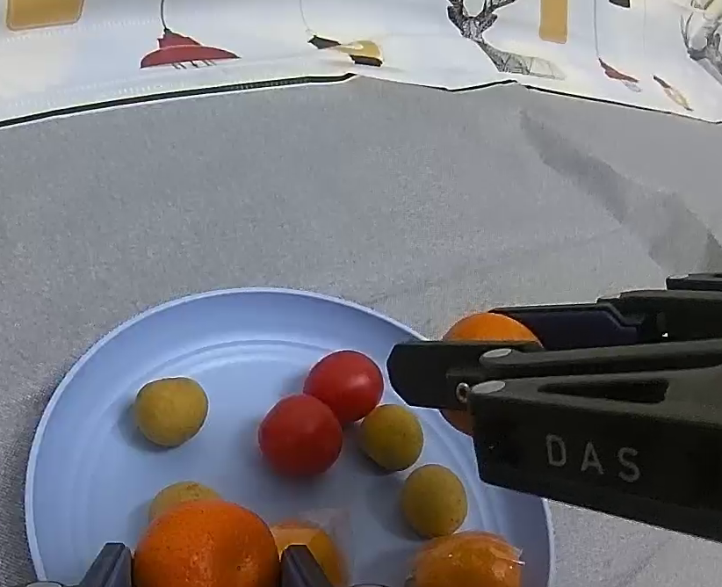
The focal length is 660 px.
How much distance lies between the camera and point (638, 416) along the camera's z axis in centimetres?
9.6

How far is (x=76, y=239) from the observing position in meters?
0.309

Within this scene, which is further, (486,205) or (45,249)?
(486,205)

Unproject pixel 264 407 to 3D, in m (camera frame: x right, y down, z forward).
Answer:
(-0.040, 0.048, 0.269)

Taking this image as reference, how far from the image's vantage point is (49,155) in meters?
0.349

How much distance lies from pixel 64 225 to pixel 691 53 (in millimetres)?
1114

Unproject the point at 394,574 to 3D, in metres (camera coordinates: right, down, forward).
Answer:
(0.016, 0.106, 0.235)

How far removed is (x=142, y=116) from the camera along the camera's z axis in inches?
15.83

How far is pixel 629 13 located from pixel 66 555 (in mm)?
1014

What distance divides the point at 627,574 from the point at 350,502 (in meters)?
0.147

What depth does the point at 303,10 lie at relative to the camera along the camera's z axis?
0.571 meters

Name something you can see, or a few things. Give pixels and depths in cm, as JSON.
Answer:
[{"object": "yellow-green fruit", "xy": [172, 412], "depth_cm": 23.4}, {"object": "blue plate", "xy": [71, 447], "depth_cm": 21.5}]

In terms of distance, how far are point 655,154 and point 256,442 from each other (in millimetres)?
602

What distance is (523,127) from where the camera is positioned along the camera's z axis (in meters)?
0.535

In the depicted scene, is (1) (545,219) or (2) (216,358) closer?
(2) (216,358)

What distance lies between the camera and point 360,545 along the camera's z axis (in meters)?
0.240

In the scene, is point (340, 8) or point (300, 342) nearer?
point (300, 342)

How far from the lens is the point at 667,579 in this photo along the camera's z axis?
0.283 m
